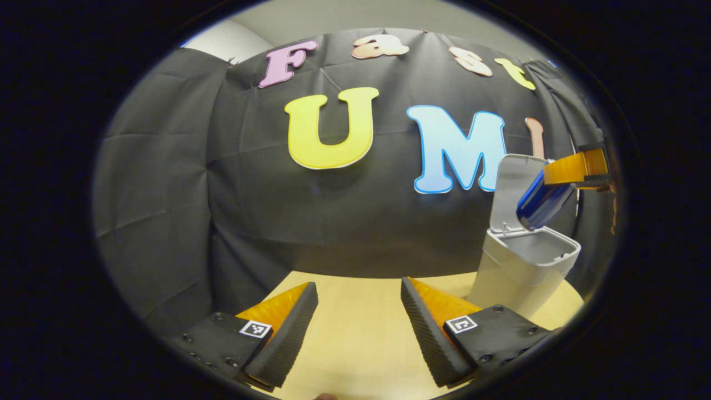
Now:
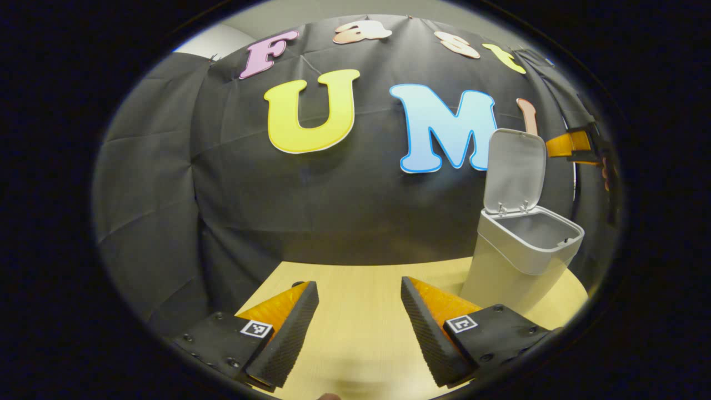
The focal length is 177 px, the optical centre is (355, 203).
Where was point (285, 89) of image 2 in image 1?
[306, 103]
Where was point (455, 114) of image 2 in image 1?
[467, 137]
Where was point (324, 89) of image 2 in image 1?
[344, 106]
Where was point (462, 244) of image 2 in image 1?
[467, 260]
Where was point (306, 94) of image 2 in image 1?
[326, 110]
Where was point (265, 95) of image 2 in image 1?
[286, 108]
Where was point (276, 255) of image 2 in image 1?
[286, 264]
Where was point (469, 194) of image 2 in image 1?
[476, 214]
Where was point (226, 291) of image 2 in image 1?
[232, 295]
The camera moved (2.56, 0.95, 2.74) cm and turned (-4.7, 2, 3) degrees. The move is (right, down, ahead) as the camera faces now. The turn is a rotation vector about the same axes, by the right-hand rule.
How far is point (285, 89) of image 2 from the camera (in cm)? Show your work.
Same point in image 1: (306, 103)
Lens distortion: too large to triangulate
Depth: about 47.0 cm
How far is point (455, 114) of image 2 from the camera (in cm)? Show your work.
Same point in image 1: (467, 137)
Lens distortion: too large to triangulate
Depth: about 43.6 cm
